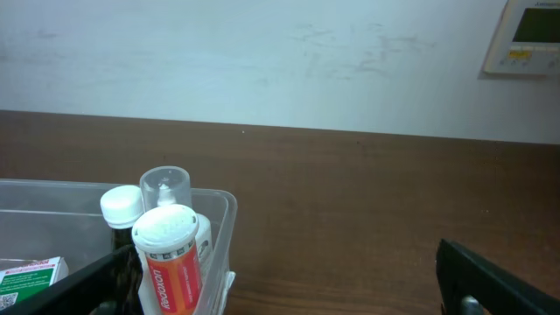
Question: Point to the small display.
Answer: 528,35

